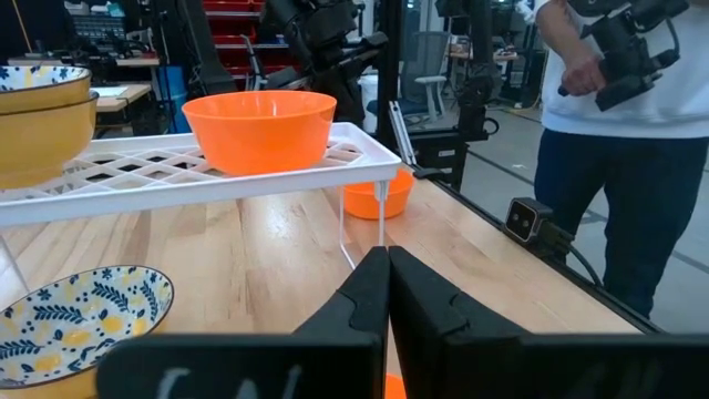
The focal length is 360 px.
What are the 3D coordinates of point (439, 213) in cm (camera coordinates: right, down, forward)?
(12.1, 1.5, 53.3)

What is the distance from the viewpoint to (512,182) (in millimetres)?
2391

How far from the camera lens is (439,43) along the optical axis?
3507 mm

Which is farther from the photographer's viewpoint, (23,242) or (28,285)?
(23,242)

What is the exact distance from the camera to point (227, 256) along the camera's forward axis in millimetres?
423

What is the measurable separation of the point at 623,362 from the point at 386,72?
2.601ft

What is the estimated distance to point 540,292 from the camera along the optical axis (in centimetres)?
36.9

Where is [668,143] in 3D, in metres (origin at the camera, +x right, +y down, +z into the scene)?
(0.598, -0.115, 0.682)

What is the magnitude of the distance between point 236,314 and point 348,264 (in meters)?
0.133

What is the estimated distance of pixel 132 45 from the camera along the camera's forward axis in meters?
3.320

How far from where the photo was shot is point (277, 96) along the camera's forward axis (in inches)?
12.47

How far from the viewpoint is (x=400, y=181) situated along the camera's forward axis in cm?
54.2

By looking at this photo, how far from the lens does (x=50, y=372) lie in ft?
0.867

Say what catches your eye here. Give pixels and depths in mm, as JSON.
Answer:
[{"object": "orange bowl", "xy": [260, 126], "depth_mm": 237}, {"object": "person", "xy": [620, 144], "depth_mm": 727}]

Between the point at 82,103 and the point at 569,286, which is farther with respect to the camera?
the point at 569,286

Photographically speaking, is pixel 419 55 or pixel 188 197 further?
pixel 419 55

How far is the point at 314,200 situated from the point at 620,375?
21.37 inches

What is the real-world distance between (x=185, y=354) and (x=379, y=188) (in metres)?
0.250
